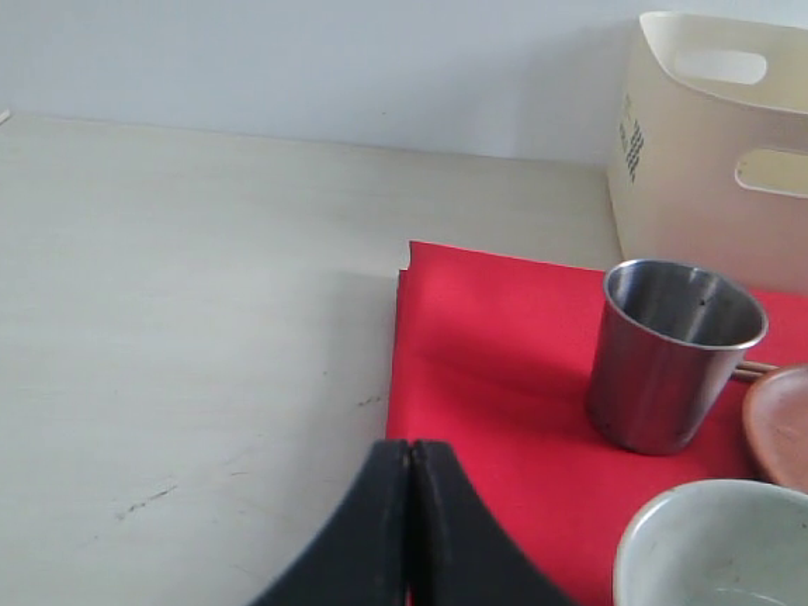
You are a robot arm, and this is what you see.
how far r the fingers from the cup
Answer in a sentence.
The cup is 293 mm away.
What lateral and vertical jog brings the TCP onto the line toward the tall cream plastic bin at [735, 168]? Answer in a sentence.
Slide 199 mm right and 1 mm up.
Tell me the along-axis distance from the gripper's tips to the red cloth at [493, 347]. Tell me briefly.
Roughly 269 mm ahead of the tips.
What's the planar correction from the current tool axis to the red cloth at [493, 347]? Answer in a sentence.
In the gripper's frame, pointing the fingers straight at the red cloth at [493, 347] calls for a shift of 48 mm right and 93 mm down.
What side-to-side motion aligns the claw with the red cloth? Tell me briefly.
Roughly 48 mm right for the red cloth.
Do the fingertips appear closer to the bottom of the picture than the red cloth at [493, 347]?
Yes.
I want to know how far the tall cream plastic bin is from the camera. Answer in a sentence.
The camera is 428 mm from the tall cream plastic bin.
